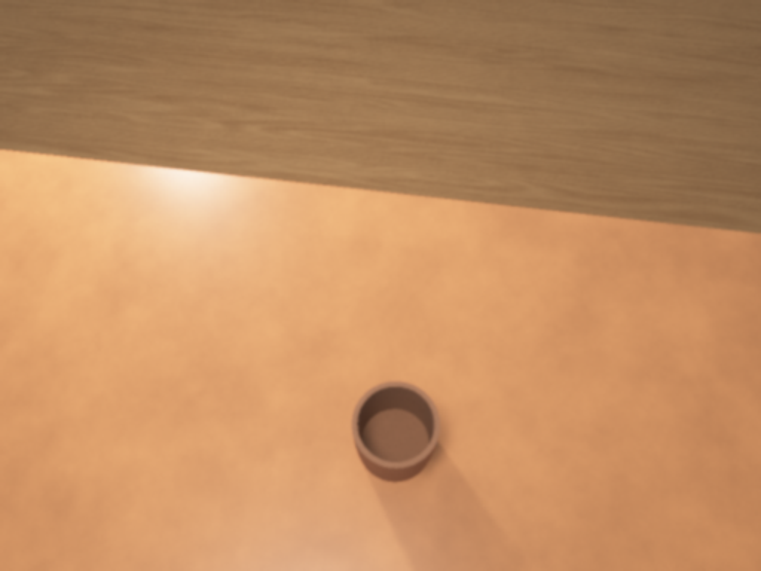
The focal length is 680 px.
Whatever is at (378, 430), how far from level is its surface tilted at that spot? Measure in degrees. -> 0
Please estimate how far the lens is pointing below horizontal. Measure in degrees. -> 62
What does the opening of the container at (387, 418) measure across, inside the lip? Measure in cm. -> 6
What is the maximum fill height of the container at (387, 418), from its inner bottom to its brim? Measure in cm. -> 5
